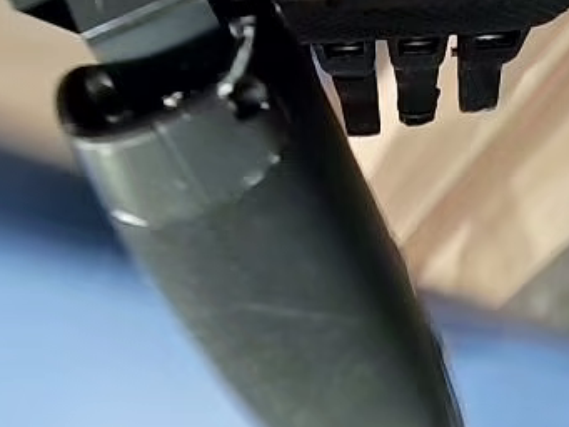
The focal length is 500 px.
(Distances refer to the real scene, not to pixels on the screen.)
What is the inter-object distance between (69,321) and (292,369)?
85 millimetres

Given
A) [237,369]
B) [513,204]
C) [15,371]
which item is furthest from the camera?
[513,204]

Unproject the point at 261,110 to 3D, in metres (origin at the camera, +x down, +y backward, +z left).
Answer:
(-0.013, -0.062, 0.003)

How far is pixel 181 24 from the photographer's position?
2.32 inches

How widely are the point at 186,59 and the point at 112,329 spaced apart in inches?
4.26

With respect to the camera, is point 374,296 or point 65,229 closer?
point 374,296

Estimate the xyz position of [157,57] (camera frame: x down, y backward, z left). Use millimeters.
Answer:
(-19, -62, 15)

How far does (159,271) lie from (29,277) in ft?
0.231

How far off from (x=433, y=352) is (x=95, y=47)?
2.93 inches

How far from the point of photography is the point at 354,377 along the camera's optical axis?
8.5 centimetres

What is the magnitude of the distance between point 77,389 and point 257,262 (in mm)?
117

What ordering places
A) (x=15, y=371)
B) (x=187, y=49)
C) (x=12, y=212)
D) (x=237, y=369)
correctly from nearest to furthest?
(x=187, y=49) < (x=237, y=369) < (x=12, y=212) < (x=15, y=371)

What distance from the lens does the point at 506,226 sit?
69.6 centimetres

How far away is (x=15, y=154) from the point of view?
5.21 inches

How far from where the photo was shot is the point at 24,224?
12.8 centimetres

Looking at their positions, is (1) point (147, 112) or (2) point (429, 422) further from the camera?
(2) point (429, 422)

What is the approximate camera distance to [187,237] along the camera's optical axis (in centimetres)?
7.0

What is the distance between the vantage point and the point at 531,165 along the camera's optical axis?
651mm

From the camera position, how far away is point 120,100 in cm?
6.6

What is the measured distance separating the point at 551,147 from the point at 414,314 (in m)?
0.638

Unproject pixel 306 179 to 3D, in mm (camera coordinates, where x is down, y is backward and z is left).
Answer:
(-5, -68, -3)

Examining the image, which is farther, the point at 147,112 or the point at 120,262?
the point at 120,262

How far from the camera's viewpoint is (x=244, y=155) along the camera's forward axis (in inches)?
2.53
